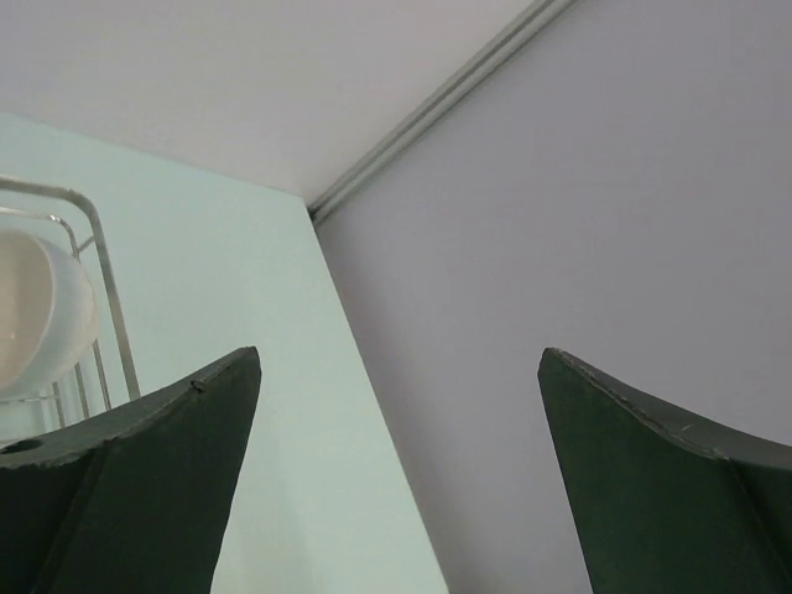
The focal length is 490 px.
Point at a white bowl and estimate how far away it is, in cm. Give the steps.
Location: (47, 300)
Edge pixels: (49, 243), (49, 384)
Size in the image = 384 - 243 = 141 px
True size ≈ 9.4 cm
Depth = focal length · true size / size in the image = 490 · 9.4 / 141 = 32.7 cm
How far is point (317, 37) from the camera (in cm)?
55.6
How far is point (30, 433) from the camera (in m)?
0.38
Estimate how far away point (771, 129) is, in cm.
49.7
